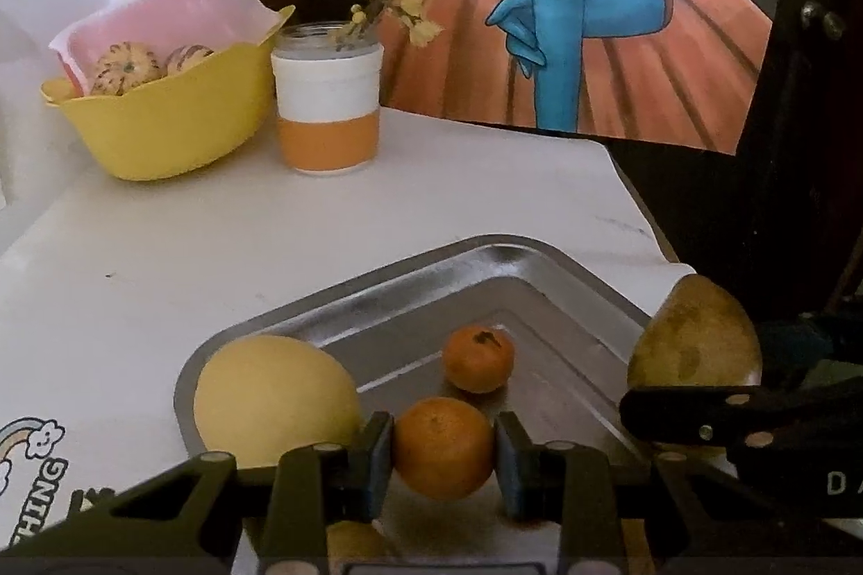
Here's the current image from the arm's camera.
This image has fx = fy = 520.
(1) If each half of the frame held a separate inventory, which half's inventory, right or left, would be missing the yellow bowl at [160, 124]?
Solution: right
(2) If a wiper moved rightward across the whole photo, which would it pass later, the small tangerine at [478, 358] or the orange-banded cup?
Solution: the small tangerine
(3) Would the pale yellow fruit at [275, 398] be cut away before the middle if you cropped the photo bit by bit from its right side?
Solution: no
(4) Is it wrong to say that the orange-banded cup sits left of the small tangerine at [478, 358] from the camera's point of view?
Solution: no
